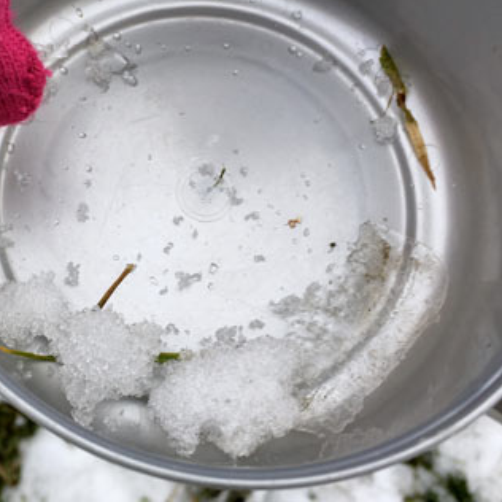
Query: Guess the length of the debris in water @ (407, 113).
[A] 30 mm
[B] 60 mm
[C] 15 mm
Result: A
